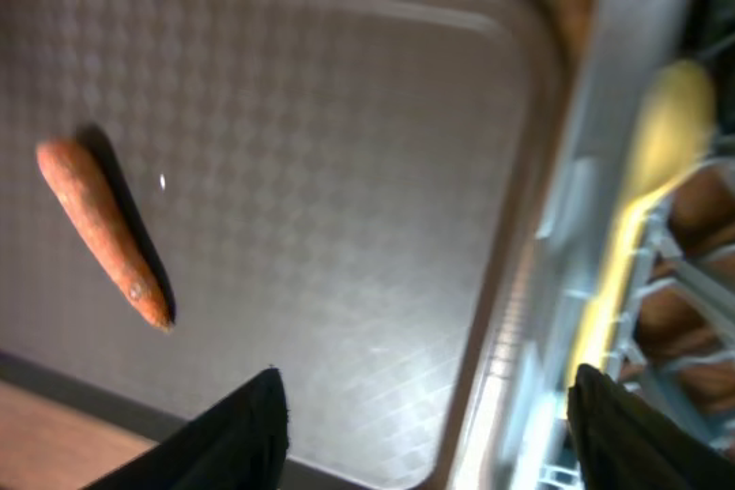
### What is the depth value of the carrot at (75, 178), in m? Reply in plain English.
The depth at the carrot at (75, 178) is 0.251 meters.

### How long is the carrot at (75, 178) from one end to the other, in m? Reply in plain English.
Based on the photo, the length of the carrot at (75, 178) is estimated at 0.128 meters.

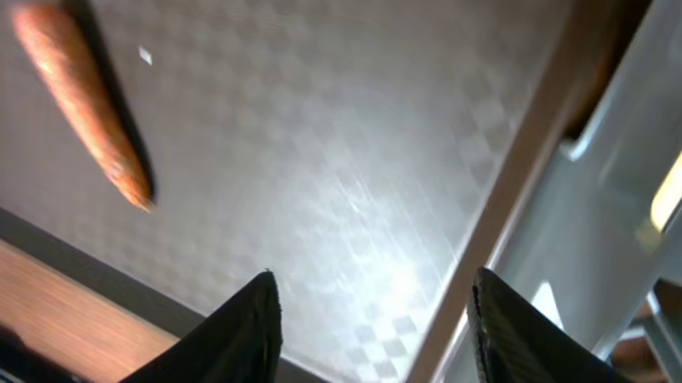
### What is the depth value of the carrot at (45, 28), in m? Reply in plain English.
The depth at the carrot at (45, 28) is 0.212 meters.

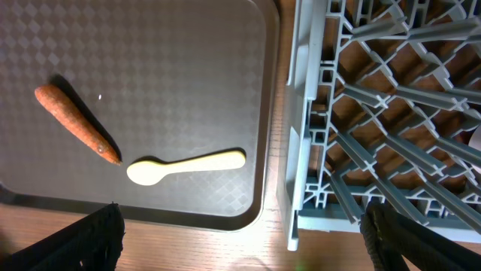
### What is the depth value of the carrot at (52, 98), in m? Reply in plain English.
The depth at the carrot at (52, 98) is 0.282 meters.

